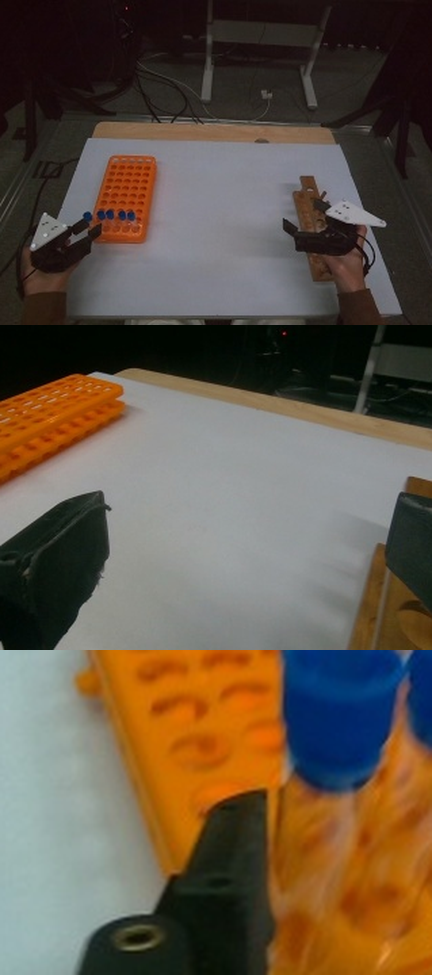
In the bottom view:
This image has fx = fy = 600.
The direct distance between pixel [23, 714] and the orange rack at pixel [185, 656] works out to 0.096 metres.
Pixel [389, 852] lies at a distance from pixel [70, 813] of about 0.147 metres.
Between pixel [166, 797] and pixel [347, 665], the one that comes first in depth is pixel [347, 665].
